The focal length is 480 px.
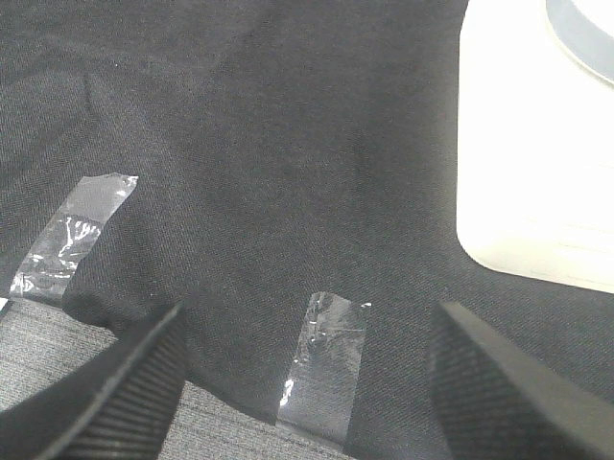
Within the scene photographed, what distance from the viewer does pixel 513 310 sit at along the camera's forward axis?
351 millimetres

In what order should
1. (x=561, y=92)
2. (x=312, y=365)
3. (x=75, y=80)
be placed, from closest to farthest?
(x=561, y=92), (x=312, y=365), (x=75, y=80)

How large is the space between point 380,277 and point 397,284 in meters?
0.01

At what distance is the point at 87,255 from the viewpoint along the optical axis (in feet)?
1.14

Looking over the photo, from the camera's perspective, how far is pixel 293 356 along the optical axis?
0.32 m

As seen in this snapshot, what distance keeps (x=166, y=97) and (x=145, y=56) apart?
0.06 metres

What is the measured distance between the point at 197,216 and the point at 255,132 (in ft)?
0.33

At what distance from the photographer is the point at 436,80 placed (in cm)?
48.1

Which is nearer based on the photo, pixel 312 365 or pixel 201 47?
pixel 312 365

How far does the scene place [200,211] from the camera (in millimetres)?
379

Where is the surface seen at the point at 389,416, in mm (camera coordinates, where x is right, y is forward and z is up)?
(52, 307, -129)

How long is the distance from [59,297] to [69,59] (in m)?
0.25

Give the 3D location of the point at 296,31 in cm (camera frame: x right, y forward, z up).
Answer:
(-1.1, 50.9, 19.3)

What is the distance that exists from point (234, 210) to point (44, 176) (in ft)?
0.50

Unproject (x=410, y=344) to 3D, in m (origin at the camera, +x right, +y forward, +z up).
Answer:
(0.071, 0.333, -0.091)

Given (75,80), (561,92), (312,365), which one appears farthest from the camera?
(75,80)

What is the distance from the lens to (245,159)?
0.41 metres

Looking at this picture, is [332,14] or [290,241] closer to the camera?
[290,241]

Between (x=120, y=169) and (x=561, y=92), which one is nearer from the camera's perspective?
(x=561, y=92)

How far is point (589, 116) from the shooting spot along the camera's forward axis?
22.3 centimetres

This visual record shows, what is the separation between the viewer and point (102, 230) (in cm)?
36.1

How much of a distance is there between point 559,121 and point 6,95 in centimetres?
44.0

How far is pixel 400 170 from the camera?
16.39 inches
